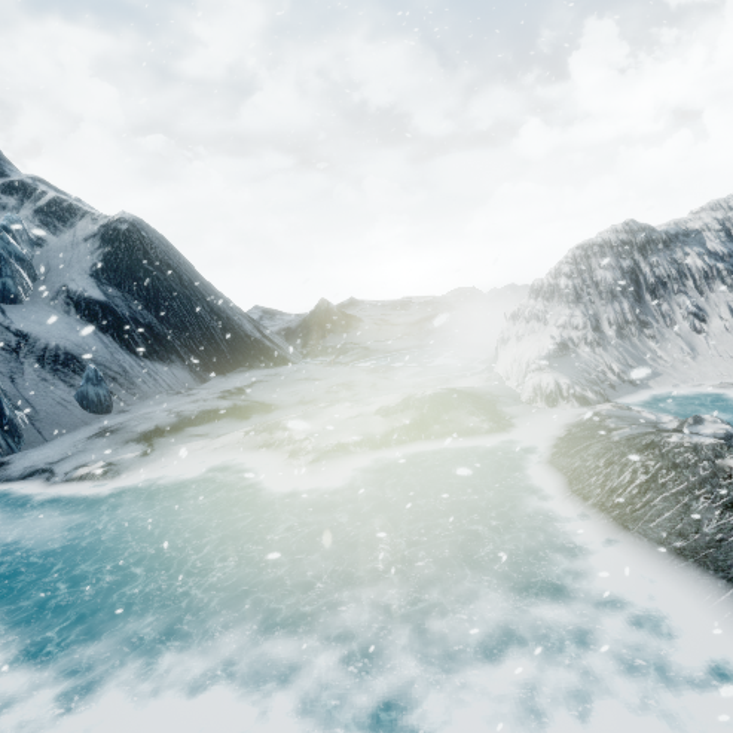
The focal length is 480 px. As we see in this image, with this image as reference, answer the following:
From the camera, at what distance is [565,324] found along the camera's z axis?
15.9 metres

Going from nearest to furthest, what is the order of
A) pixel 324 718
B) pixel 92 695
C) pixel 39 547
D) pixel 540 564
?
pixel 324 718 < pixel 92 695 < pixel 540 564 < pixel 39 547

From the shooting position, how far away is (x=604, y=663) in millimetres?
4888

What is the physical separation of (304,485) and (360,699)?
569 centimetres

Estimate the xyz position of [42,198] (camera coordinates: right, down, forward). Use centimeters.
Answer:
(-2102, -1098, 3165)

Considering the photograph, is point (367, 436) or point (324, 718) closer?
point (324, 718)

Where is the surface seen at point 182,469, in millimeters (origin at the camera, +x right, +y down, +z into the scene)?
(-4827, 2683, 12916)

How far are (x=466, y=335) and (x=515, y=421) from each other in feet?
60.5

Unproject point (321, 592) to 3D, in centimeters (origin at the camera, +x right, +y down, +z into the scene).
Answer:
(-62, 319, 692)

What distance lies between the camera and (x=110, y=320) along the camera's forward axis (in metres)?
24.6

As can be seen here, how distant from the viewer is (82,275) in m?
26.2

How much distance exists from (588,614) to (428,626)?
1878mm

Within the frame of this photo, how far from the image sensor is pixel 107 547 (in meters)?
9.53

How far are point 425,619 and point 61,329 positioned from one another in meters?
23.0

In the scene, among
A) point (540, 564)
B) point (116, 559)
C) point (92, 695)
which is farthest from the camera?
point (116, 559)

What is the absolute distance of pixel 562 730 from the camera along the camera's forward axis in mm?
4293

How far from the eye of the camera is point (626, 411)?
38.4 feet

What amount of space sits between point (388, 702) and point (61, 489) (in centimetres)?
1121

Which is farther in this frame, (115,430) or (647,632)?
(115,430)

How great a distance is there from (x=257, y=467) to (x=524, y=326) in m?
10.8

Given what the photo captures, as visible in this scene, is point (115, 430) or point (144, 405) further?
point (144, 405)

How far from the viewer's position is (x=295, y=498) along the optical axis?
10047 mm

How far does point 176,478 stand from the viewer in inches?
487
